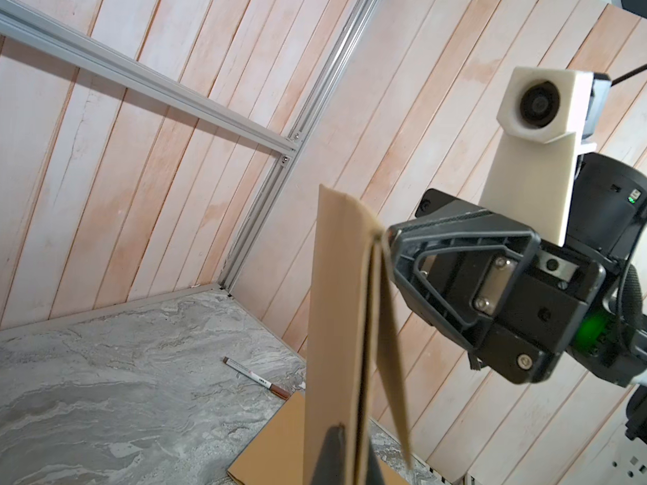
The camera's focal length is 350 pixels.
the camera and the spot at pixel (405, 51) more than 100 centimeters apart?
no
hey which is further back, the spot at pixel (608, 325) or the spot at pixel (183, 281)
the spot at pixel (183, 281)
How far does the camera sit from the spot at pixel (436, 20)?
76.7 centimeters
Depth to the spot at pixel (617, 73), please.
65.3 centimeters
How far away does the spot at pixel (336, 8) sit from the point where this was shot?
75.8 centimeters
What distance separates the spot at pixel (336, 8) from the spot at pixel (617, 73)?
58.3 centimeters
